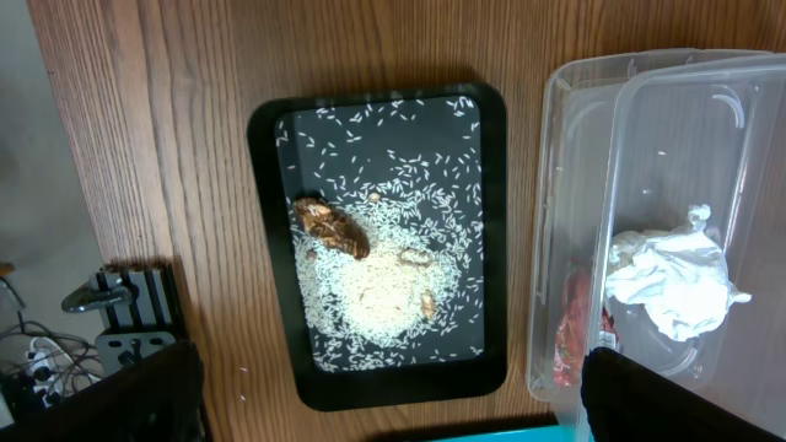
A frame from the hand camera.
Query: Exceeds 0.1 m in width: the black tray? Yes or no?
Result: yes
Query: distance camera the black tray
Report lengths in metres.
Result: 0.392 m
